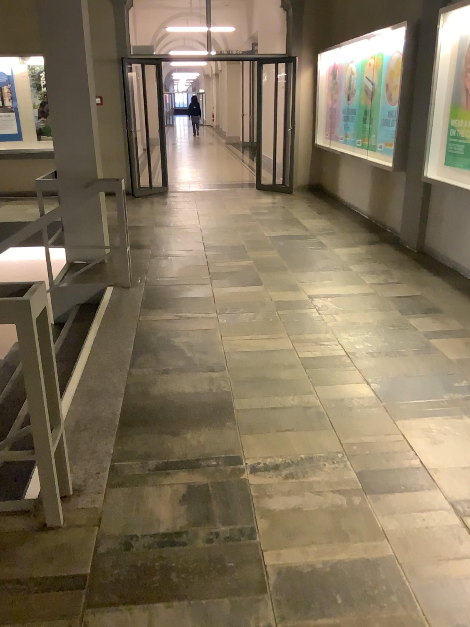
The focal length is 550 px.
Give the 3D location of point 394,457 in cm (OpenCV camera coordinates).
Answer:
(70, 63, 241)

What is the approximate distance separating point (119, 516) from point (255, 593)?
612 millimetres

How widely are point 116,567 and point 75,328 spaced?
7.43ft

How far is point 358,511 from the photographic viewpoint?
2103 millimetres

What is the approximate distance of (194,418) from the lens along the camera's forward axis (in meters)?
2.73

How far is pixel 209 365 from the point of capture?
3.27m

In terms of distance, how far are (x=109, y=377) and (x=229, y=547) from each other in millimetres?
1465

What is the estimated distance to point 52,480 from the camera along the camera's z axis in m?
2.02

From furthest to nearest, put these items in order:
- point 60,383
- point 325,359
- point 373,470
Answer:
point 325,359
point 60,383
point 373,470

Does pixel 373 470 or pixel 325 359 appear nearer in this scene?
pixel 373 470

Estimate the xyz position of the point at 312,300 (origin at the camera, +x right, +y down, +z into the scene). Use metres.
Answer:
(0.60, -0.10, 4.26)

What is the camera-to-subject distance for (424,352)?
3.43 metres

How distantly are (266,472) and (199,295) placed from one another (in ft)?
7.42

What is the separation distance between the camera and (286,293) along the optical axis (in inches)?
174

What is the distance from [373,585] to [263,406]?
3.84 feet

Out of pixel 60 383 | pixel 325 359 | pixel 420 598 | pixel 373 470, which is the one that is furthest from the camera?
pixel 325 359

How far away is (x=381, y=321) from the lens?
153 inches

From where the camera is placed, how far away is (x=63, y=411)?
2.67 metres

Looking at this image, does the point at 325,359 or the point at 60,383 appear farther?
the point at 325,359

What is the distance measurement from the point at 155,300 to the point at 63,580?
8.78ft

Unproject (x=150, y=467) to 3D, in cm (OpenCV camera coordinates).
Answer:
(-36, 66, 236)

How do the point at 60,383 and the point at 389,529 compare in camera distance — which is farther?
the point at 60,383

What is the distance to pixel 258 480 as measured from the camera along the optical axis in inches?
89.6
